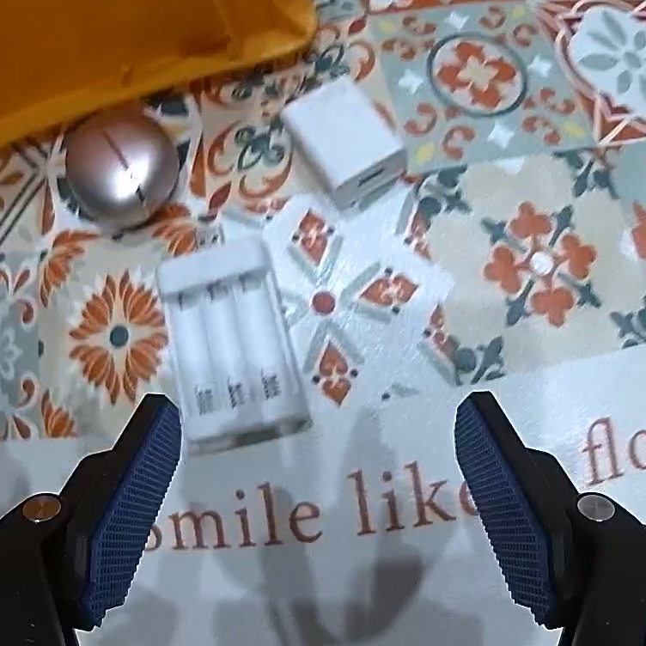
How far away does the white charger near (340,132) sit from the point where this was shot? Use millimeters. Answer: 213 millimeters.
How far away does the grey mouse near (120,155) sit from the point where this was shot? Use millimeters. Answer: 218 millimeters.
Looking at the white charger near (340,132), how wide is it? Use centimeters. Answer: 3.6 centimeters.
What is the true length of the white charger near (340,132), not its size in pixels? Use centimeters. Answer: 5.1 centimeters.
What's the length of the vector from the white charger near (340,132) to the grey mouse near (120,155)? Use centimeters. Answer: 9.6 centimeters.
